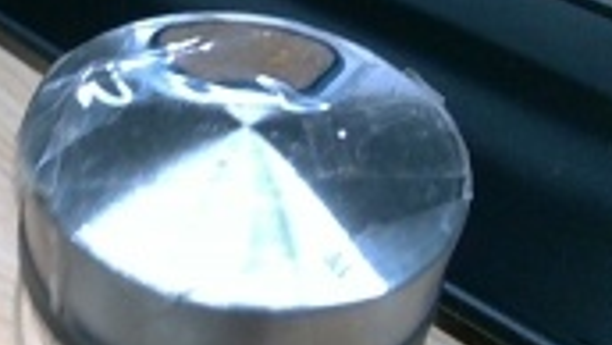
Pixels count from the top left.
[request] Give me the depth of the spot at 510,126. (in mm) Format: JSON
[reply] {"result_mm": 225}
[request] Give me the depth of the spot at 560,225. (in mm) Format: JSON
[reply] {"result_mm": 198}
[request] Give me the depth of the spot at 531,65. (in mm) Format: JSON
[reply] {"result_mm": 252}
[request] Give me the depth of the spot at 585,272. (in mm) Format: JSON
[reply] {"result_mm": 188}
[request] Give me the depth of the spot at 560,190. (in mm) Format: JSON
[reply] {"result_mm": 208}
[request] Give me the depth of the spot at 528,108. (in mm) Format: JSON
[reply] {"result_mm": 234}
